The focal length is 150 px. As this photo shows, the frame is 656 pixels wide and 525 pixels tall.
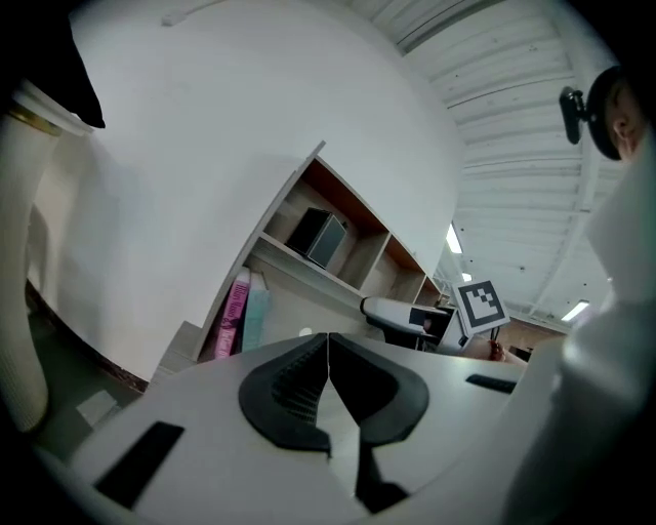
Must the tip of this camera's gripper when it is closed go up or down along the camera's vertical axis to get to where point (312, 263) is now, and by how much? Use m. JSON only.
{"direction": "up", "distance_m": 0.048}

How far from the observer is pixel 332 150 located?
18.03 inches

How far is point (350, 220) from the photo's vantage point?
0.535 m

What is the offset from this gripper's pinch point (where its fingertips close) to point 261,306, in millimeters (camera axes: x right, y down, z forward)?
(-130, 34, 166)

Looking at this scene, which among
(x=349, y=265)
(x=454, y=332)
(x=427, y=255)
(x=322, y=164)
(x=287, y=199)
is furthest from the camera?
(x=427, y=255)

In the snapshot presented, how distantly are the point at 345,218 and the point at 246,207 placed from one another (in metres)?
0.320

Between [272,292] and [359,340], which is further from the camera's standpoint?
[272,292]

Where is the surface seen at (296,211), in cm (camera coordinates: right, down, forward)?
(-8.7, -14.6, 44.5)

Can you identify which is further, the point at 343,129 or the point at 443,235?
the point at 443,235

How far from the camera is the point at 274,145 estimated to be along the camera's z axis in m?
0.378

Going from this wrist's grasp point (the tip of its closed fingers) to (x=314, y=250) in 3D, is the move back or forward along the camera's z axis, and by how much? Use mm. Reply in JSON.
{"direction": "forward", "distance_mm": 225}

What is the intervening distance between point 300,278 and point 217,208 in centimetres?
31.3

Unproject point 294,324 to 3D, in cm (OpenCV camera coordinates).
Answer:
(-10.7, 21.8, 49.7)

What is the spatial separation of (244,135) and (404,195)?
2.207 feet

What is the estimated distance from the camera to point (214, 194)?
33.7 cm

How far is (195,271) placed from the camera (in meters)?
0.344

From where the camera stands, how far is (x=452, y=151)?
2.820ft

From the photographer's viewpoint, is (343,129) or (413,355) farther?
(343,129)

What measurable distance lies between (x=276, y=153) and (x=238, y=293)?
39.6 centimetres

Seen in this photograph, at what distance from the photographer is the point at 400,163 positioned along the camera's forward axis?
1.988ft

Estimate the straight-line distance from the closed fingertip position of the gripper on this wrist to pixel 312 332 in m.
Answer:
0.478

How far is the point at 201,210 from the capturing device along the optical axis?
1.080 ft

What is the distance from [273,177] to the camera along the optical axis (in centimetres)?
39.7

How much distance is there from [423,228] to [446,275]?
453.9 centimetres

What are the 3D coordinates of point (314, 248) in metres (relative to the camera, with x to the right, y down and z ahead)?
(-0.026, -0.026, 0.333)

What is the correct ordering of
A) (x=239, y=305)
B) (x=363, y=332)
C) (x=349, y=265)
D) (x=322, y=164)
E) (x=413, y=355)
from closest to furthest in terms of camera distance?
1. (x=413, y=355)
2. (x=239, y=305)
3. (x=322, y=164)
4. (x=349, y=265)
5. (x=363, y=332)

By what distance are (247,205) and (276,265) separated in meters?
0.186
